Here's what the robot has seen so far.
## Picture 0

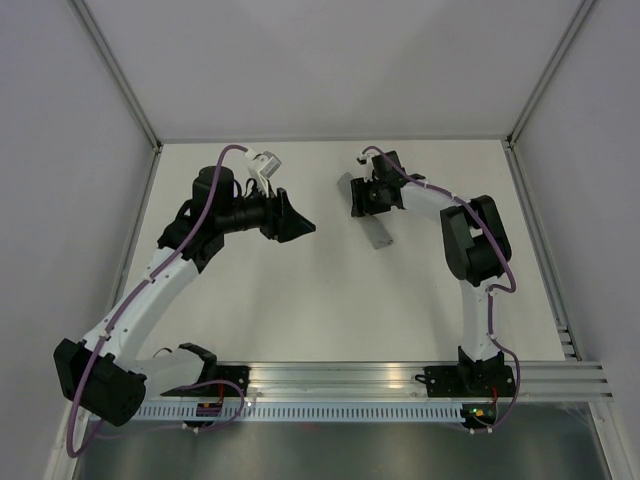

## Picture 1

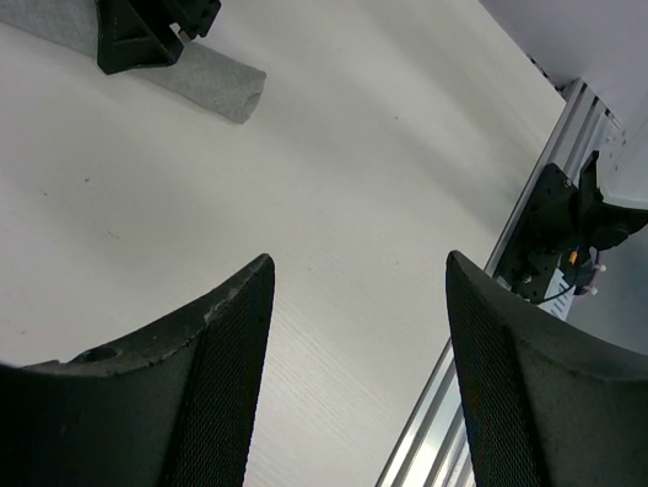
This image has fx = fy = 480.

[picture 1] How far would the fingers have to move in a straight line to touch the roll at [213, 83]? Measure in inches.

13.4

